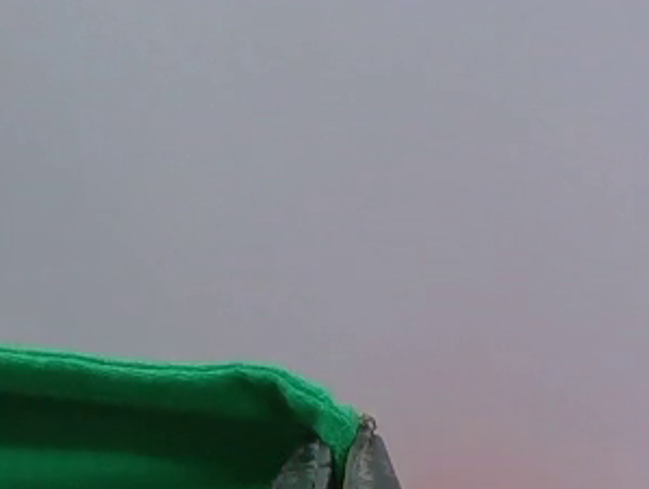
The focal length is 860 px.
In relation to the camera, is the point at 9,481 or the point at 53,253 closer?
the point at 9,481

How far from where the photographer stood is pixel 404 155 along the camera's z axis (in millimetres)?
732

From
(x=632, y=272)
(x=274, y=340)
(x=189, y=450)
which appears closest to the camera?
(x=189, y=450)

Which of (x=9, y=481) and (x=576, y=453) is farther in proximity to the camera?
(x=576, y=453)

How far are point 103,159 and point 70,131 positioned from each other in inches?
1.45

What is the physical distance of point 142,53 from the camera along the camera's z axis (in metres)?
0.754

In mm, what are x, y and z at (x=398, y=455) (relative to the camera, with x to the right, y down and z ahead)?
(71, 204, 807)

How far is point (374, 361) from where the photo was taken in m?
0.786

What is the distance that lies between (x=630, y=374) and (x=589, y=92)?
0.250m

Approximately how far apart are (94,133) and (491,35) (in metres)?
0.353

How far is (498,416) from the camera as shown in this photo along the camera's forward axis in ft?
2.548

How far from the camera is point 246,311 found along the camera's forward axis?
798mm

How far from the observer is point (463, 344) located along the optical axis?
0.765 meters

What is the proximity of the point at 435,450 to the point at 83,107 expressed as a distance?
44.6 cm

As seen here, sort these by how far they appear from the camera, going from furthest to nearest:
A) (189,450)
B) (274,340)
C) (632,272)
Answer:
1. (274,340)
2. (632,272)
3. (189,450)

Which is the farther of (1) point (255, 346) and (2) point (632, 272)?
(1) point (255, 346)

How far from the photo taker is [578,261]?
72.5 centimetres

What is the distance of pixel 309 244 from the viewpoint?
768 millimetres

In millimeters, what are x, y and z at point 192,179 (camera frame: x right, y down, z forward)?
(-116, -56, 774)

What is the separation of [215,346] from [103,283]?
0.121 metres

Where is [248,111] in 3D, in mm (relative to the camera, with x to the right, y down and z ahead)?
(-64, -110, 749)

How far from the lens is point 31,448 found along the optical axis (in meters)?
0.153

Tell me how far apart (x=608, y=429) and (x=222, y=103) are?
45.1 cm
